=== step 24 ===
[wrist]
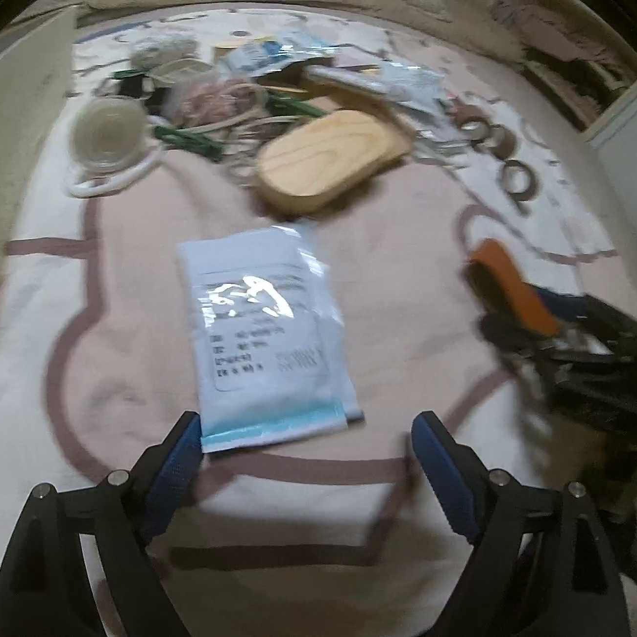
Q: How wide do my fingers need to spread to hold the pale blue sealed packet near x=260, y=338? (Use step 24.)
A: 0.070m
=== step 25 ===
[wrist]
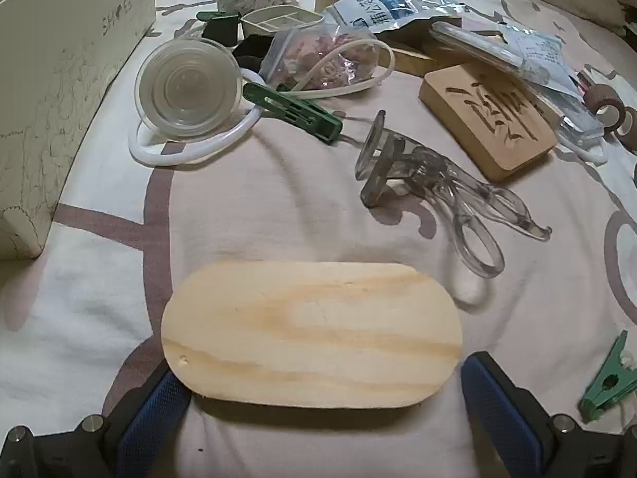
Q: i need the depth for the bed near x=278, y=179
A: 0.131m
